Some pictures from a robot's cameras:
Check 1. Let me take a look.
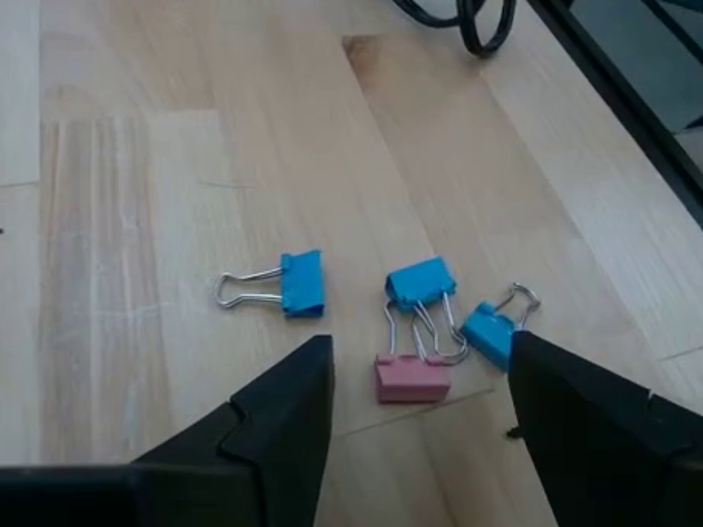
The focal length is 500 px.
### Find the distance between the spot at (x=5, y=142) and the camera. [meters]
Approx. 0.120 m

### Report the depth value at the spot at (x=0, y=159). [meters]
Approx. 0.118 m

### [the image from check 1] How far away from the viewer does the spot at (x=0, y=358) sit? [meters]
Approx. 0.097 m

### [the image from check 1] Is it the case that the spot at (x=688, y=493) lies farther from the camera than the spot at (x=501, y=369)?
No

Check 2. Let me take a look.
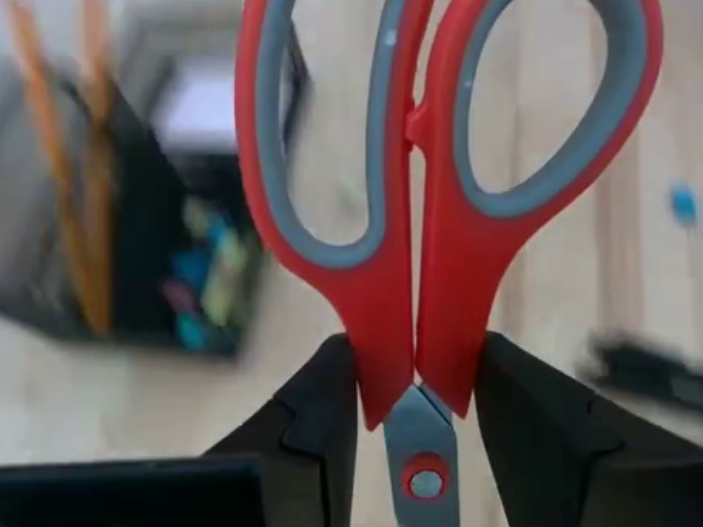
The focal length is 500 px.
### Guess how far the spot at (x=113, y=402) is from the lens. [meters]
Approx. 0.260 m

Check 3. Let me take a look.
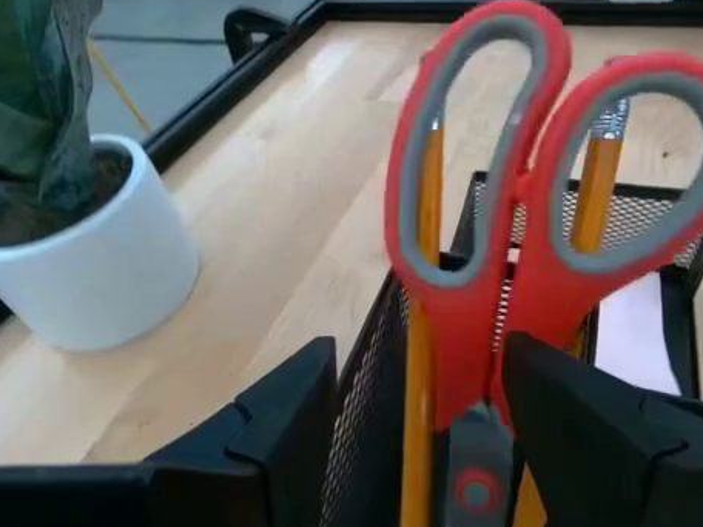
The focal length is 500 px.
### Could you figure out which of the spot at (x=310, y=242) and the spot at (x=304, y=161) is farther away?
The spot at (x=304, y=161)

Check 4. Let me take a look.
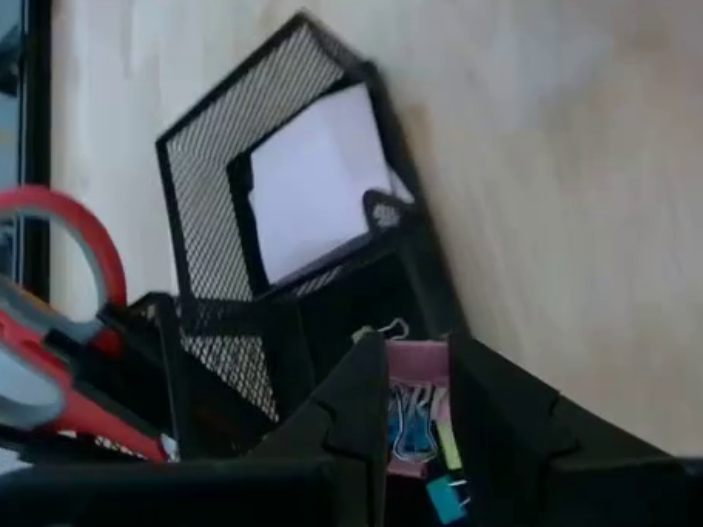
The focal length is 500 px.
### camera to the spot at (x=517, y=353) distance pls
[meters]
Approx. 0.179 m

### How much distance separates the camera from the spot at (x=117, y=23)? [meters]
Approx. 0.377 m

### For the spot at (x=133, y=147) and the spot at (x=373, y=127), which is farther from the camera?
The spot at (x=133, y=147)

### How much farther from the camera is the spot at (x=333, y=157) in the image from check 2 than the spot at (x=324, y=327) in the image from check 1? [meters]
0.204 m

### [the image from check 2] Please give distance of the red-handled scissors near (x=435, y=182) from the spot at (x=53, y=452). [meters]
Approx. 0.258 m

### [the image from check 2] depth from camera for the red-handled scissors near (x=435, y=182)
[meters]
Approx. 0.085 m

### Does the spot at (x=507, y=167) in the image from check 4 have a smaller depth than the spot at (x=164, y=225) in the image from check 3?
Yes

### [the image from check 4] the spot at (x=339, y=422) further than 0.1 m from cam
No

